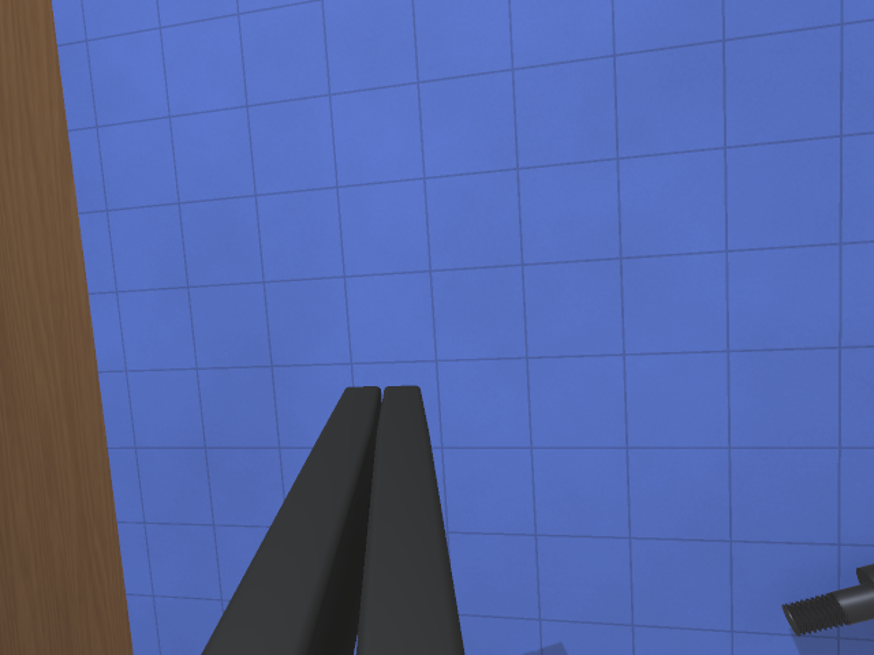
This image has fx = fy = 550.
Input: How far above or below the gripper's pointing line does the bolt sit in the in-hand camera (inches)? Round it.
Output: 2 in down
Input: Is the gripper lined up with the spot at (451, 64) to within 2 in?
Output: Nope
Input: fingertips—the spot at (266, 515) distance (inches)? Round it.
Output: 3 in
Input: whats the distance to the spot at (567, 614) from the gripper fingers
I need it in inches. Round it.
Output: 3 in
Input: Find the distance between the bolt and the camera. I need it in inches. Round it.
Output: 5 in
